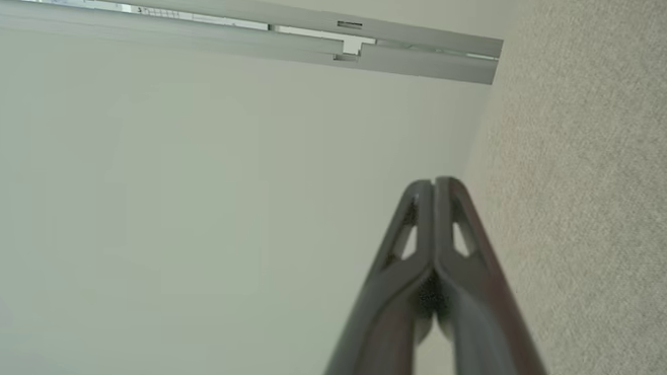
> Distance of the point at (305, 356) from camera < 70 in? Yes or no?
Yes.
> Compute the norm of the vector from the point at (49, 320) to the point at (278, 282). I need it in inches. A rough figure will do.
It's about 15 in.
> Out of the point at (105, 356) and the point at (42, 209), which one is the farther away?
The point at (105, 356) is further.
